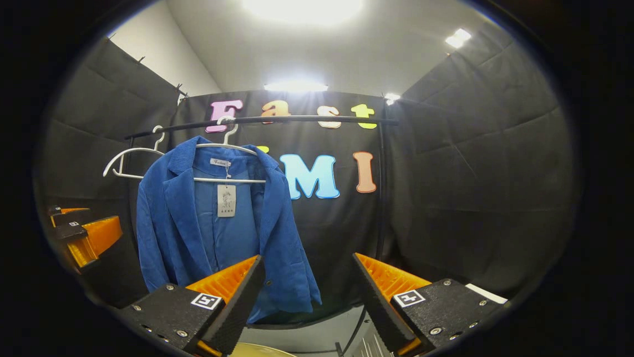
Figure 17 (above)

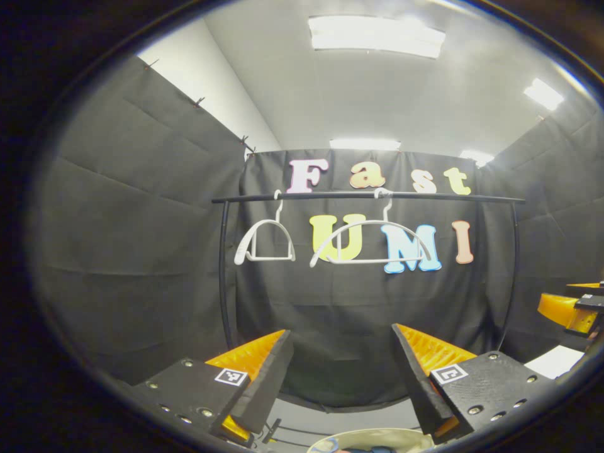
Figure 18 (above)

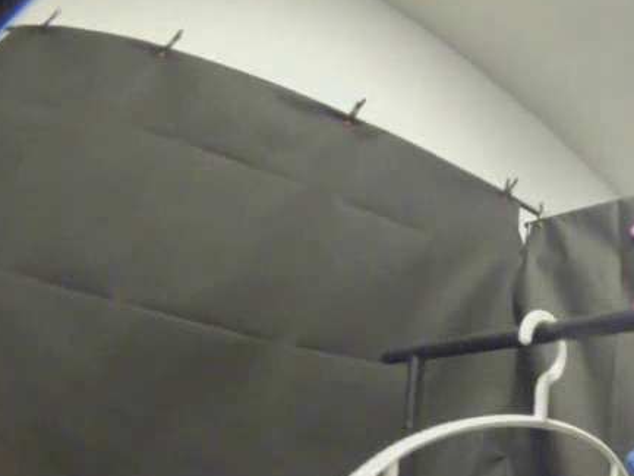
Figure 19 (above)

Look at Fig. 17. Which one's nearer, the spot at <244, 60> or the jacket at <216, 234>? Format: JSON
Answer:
{"estimate": "jacket at <216, 234>"}
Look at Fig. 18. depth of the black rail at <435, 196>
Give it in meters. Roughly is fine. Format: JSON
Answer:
{"estimate_m": 0.4}
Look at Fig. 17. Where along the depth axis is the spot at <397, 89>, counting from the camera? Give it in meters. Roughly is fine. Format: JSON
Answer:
{"estimate_m": 2.6}
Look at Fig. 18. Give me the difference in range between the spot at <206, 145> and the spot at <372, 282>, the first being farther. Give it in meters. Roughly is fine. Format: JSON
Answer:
{"estimate_m": 0.2}
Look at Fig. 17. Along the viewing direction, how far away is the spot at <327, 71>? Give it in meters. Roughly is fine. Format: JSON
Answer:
{"estimate_m": 2.3}
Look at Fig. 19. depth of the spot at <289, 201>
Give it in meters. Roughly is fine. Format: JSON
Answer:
{"estimate_m": 1.1}
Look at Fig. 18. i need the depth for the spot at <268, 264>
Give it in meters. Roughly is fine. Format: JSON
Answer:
{"estimate_m": 1.1}
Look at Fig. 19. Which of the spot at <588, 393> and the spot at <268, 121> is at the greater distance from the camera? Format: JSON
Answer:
{"estimate": "spot at <268, 121>"}
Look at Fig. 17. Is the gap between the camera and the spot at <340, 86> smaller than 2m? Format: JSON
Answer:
{"estimate": false}
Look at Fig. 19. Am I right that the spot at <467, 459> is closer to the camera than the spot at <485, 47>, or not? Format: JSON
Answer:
{"estimate": true}
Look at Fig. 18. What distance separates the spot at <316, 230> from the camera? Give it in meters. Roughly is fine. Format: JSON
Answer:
{"estimate_m": 1.1}
